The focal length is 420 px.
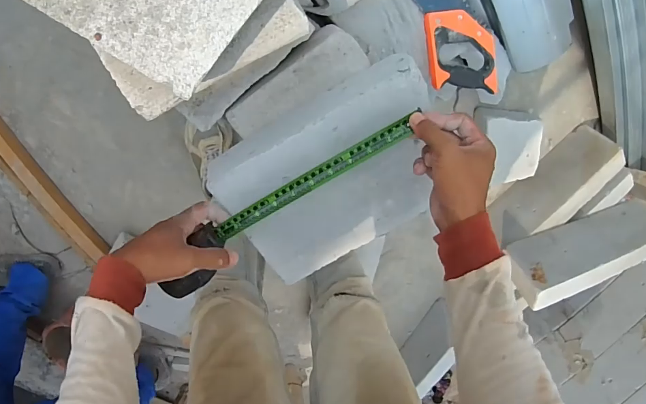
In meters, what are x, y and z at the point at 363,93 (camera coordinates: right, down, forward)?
(0.049, -0.128, 0.480)

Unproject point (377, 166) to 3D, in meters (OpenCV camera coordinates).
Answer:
(0.070, -0.046, 0.538)

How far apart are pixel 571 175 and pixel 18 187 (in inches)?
63.76

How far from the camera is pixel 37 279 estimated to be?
1031 mm

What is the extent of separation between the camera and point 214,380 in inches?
20.14

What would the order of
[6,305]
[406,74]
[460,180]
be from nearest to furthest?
[460,180], [406,74], [6,305]

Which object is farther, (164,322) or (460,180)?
(164,322)

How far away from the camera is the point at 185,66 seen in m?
0.34

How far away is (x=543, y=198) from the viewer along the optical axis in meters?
1.17

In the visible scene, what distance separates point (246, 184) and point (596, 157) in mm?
1128

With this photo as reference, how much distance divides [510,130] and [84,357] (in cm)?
110.0

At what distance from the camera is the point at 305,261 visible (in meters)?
0.59

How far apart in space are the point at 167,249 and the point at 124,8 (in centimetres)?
24.1

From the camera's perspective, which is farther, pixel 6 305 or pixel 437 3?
pixel 6 305

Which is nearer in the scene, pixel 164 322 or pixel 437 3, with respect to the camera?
pixel 437 3

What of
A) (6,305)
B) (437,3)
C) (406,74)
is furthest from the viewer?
(6,305)

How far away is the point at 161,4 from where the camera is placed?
314mm

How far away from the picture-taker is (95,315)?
33.7 centimetres

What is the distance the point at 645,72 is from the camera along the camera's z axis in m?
0.91

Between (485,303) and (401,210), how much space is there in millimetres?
224

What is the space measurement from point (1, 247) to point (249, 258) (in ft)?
3.08

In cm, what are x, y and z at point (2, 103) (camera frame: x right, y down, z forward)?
(-82.1, -26.9, 82.9)

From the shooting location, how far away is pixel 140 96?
42.0 centimetres
